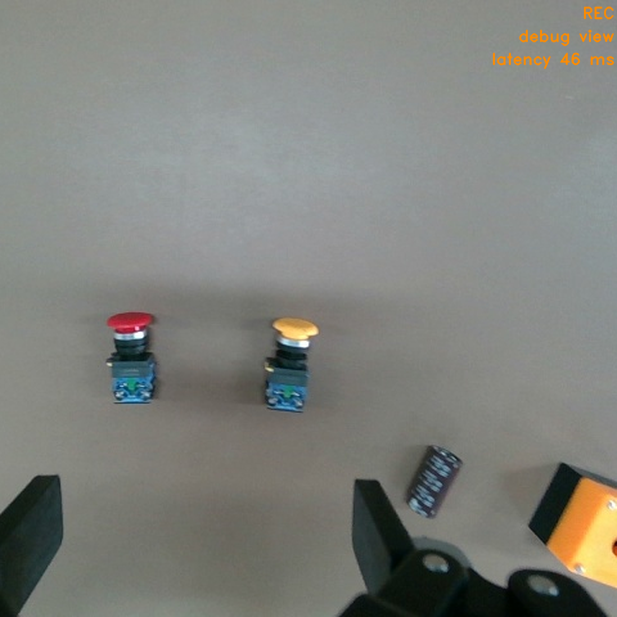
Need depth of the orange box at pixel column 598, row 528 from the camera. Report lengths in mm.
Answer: Approx. 425 mm.
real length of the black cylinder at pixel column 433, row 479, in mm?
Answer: Approx. 67 mm.
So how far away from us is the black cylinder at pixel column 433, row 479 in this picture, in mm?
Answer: Approx. 459 mm.
